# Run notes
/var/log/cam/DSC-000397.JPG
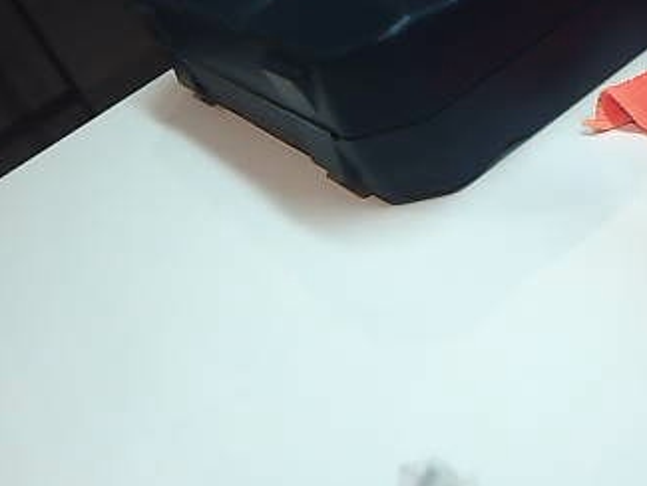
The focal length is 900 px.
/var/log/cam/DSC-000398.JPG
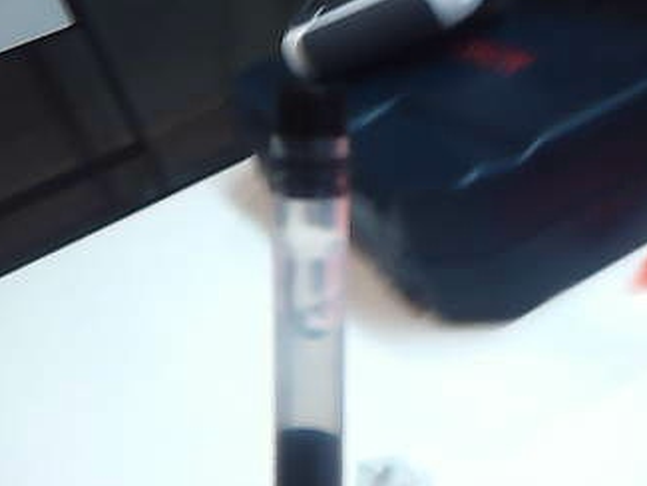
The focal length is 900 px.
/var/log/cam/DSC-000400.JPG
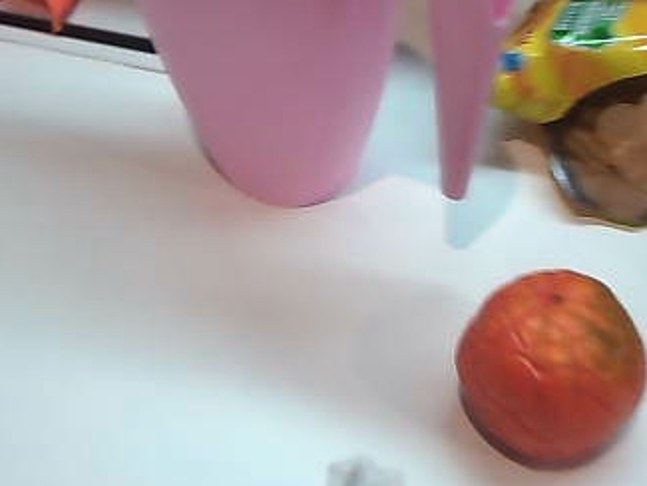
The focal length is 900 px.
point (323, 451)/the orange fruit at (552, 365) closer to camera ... the orange fruit at (552, 365)
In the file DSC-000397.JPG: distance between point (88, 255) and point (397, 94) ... 25.2 cm
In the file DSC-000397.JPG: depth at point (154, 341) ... 45.9 cm
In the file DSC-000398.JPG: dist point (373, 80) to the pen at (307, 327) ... 53.7 cm
